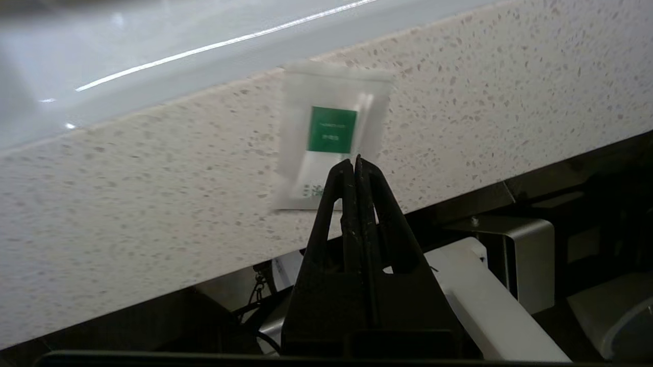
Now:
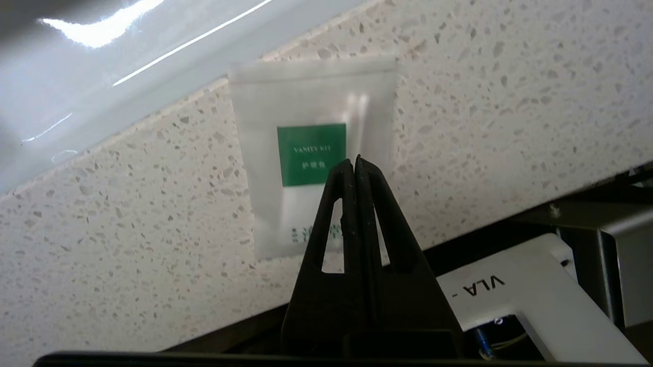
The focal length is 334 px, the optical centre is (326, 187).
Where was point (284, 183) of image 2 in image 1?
[307, 148]
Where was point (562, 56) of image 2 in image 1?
[487, 92]
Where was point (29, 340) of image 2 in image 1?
[37, 275]
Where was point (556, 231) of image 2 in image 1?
[475, 235]
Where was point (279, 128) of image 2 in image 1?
[313, 107]
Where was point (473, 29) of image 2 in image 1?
[440, 65]
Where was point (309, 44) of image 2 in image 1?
[341, 55]
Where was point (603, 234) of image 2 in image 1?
[506, 238]
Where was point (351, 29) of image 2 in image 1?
[369, 51]
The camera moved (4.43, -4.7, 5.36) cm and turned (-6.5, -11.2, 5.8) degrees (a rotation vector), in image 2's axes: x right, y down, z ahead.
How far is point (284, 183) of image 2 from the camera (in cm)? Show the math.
In image 1: (307, 148)
Lens distortion: small
Without the rotation = (307, 148) rotated by (6.5, 11.2, -5.8) degrees = (367, 107)
Disparity in x = 367 - 284 = 83 px
Pixels from centre = 367 - 326 = 41 px
Depth = (focal length × move right - pixels from centre × move ahead) / disparity = (334 × 4.43 - 41 × 5.36) / 83 = (1479.62 - 219.76) / 83 = 1259.86 / 83 = 15.2 cm
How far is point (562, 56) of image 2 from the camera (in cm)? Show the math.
In image 1: (487, 92)
Lens distortion: small
Without the rotation = (487, 92) rotated by (6.5, 11.2, -5.8) degrees = (572, 12)
Disparity in y = 12 - 56 = -44 px
Pixels from centre = 12 - 187 = -175 px
Depth = (focal length × move down - pixels from centre × move ahead) / disparity = (334 × (-4.7) - (-175) × 5.36) / (-44) = (-1569.8 - (-938)) / (-44) = -631.8 / (-44) = 14.4 cm
